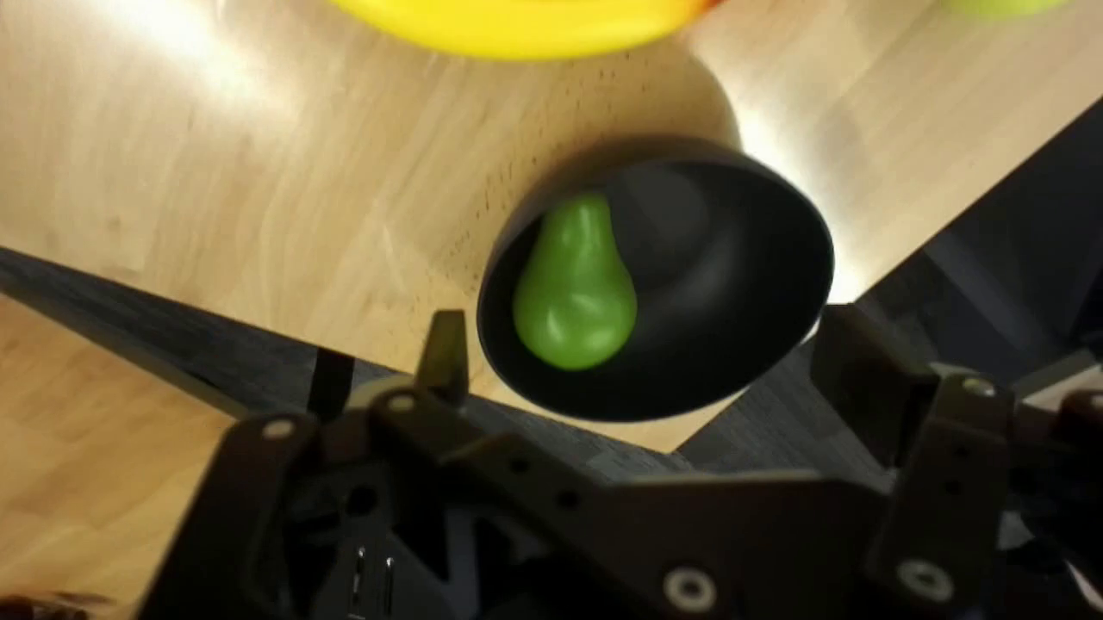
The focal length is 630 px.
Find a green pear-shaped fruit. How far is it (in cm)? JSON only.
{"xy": [576, 294], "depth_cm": 29.9}
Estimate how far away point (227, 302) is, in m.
0.349
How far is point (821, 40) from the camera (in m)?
0.287
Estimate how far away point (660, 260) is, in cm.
36.0
